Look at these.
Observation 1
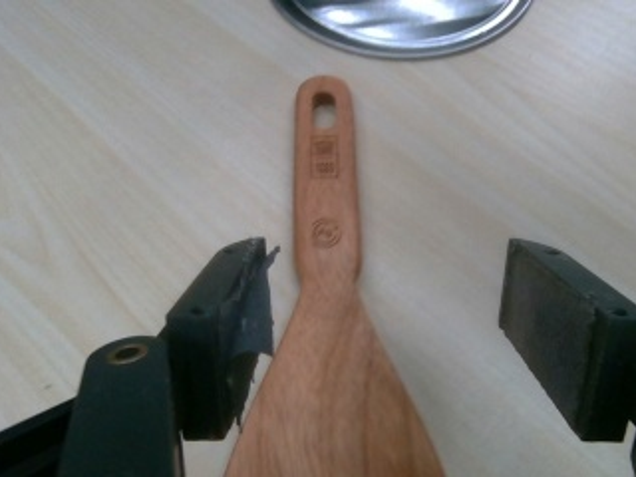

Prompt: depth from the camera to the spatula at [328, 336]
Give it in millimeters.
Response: 141

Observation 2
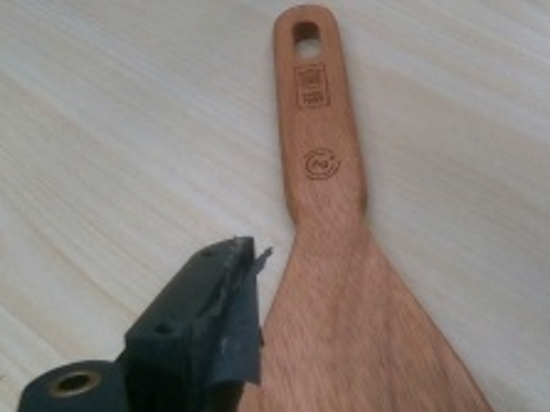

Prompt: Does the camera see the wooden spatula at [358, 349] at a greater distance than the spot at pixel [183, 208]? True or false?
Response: false

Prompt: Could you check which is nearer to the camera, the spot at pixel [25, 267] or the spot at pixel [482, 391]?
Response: spot at pixel [482, 391]

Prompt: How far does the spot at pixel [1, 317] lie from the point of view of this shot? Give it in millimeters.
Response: 168

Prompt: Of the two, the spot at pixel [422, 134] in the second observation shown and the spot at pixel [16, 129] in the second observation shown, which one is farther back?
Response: spot at pixel [16, 129] in the second observation shown

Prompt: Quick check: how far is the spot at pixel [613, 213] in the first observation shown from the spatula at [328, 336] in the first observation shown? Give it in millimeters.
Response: 122

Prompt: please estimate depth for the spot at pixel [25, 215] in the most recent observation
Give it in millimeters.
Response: 188

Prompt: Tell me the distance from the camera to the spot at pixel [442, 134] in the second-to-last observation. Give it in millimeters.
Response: 182

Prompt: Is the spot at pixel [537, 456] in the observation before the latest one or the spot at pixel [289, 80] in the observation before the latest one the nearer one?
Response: spot at pixel [537, 456] in the observation before the latest one

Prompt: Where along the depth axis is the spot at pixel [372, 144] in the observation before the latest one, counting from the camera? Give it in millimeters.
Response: 182

